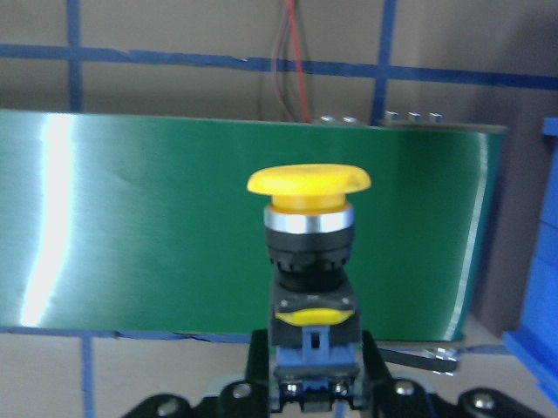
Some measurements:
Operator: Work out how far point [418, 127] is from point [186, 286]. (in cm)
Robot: Just about 18.5 centimeters.
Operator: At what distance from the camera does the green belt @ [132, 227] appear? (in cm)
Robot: Its depth is about 26.8 centimeters.
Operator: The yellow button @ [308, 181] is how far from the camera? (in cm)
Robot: Approximately 12.4 centimeters.
